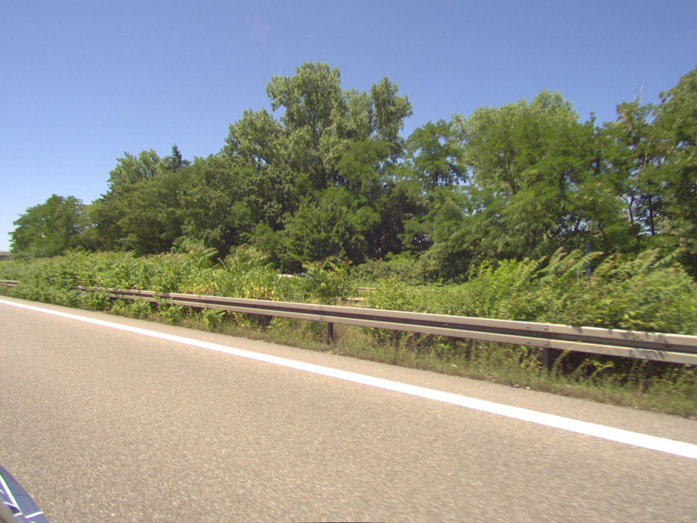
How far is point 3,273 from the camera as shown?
26107 millimetres

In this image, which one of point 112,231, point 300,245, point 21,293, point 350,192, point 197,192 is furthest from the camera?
point 112,231

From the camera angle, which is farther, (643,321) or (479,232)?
(479,232)

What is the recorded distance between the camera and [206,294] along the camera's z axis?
425 inches

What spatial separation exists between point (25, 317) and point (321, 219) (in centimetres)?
3124

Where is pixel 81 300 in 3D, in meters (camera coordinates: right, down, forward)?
(-9.93, 1.40, 16.04)

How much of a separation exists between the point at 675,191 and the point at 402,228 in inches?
995

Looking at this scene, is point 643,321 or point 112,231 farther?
point 112,231

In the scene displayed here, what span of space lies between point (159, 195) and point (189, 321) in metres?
61.4

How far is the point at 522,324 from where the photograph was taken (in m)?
5.64

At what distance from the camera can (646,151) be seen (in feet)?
94.1

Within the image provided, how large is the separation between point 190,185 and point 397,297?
62.9m

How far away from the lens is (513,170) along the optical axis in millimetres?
34416

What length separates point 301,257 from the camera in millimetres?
42829

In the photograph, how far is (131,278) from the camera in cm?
1337

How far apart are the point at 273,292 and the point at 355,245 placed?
33.6m

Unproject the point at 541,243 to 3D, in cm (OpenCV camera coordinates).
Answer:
(1367, -123, 3089)

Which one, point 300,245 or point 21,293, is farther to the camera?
point 300,245

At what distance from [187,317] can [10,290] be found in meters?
16.8

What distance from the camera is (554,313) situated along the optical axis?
578 centimetres

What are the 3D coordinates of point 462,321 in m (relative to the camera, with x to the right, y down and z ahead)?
(1.61, 0.82, 6.14)

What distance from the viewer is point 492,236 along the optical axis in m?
30.4

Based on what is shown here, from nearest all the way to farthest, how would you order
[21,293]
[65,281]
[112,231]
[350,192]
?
1. [65,281]
2. [21,293]
3. [350,192]
4. [112,231]
